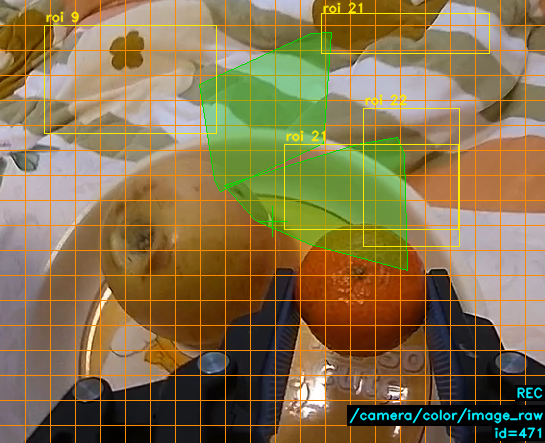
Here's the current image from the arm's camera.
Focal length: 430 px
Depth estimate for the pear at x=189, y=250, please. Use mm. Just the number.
137
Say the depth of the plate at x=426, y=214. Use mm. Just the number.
148
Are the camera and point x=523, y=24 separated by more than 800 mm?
No
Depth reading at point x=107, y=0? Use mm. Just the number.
690
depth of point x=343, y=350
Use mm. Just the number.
107
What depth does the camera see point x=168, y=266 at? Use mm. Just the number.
136
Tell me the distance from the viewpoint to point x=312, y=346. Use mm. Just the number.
167
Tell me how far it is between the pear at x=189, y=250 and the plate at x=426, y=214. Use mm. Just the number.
85
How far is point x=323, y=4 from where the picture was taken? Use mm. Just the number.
499
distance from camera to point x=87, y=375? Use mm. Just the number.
188
